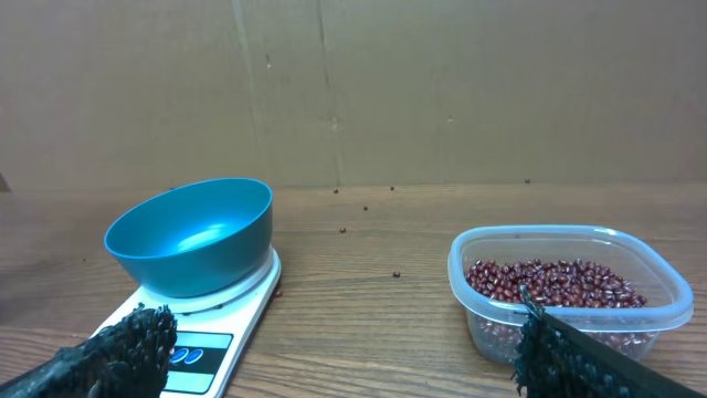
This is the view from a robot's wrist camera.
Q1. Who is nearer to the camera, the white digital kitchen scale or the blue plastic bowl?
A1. the white digital kitchen scale

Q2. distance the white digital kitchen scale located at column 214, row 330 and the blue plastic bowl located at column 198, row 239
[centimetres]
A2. approximately 14.5 cm

